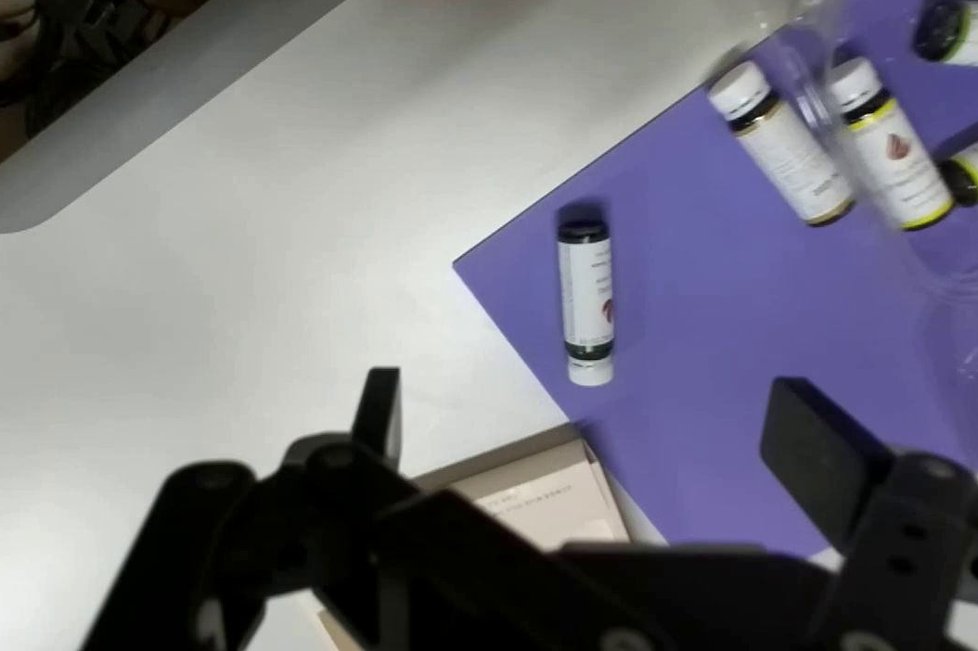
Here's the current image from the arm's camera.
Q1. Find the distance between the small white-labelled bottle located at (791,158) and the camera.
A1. About 11.5 inches.

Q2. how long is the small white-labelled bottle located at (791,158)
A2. About 3.2 inches.

